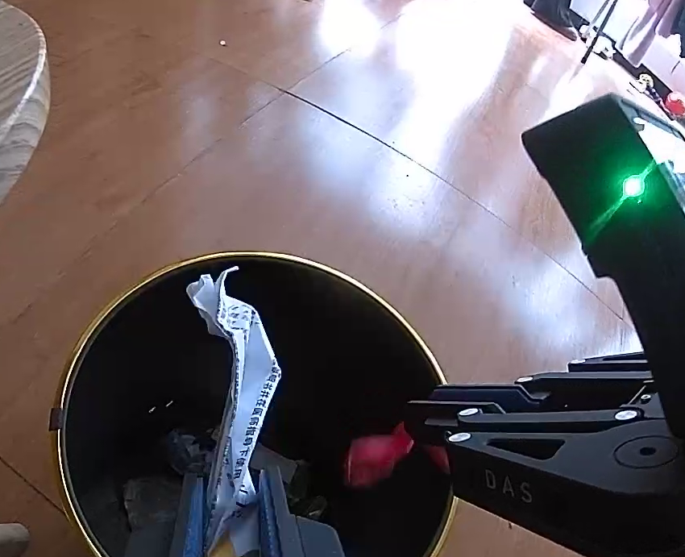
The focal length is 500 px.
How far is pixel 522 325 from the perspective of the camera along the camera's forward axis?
76.0cm

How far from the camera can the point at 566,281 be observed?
0.877 m

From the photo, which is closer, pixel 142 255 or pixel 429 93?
pixel 142 255

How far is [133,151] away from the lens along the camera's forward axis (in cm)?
71.3

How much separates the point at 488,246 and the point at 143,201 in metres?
0.562

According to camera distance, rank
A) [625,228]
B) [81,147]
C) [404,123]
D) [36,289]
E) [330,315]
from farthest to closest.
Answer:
[404,123] → [81,147] → [36,289] → [330,315] → [625,228]

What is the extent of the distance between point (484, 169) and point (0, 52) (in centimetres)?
98.4

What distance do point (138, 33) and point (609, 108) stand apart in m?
1.109

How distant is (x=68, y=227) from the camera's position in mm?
591

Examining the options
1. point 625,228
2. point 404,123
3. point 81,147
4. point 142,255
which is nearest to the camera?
point 625,228

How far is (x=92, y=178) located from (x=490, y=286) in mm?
629

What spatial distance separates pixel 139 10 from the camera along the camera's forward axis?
103.1 centimetres

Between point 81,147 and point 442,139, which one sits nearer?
point 81,147

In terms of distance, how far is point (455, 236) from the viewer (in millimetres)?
822

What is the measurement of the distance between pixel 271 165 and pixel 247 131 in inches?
3.65

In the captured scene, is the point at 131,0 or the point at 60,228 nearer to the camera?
the point at 60,228

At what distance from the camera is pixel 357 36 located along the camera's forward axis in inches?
47.99

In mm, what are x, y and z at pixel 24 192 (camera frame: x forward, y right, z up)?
(603, -442, 142)

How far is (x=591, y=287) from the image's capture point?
90.2cm

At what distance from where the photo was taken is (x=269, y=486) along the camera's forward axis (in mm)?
103

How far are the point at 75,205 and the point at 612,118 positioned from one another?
67.3 centimetres

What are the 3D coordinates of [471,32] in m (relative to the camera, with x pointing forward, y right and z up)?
(1.588, 0.495, 0.877)

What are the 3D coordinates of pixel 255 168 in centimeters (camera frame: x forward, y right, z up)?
(76.5, -13.0, 17.4)
